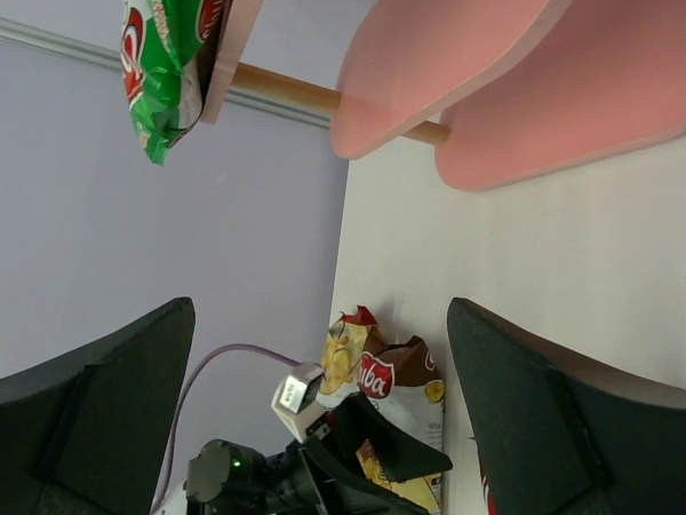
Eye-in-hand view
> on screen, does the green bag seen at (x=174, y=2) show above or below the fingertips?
Above
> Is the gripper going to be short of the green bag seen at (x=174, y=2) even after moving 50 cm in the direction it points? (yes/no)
No
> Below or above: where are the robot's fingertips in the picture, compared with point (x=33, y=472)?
Above
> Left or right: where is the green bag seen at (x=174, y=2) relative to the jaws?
Left
